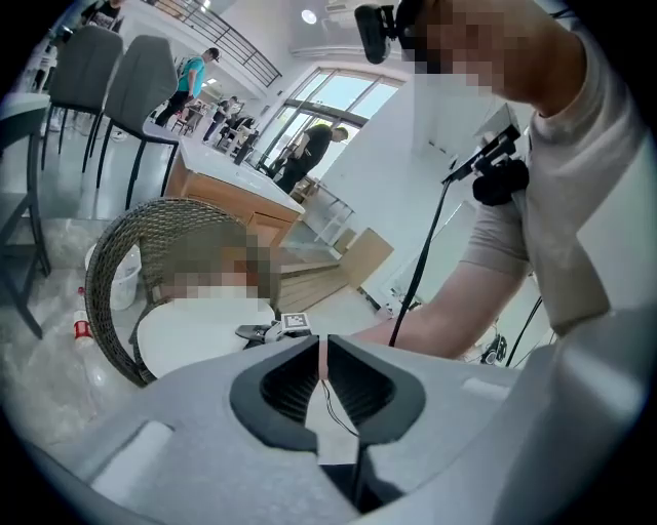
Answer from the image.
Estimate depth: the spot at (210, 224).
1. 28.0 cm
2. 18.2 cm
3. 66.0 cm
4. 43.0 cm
4. 43.0 cm
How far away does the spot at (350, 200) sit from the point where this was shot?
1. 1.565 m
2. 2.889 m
2. 2.889 m
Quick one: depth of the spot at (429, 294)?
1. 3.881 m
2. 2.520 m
2. 2.520 m
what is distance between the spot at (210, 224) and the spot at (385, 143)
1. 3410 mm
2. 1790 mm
1. 3410 mm
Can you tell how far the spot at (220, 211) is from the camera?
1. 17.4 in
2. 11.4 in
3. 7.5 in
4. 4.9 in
1. 17.4 in
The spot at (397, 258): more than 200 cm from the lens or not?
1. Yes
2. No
1. Yes
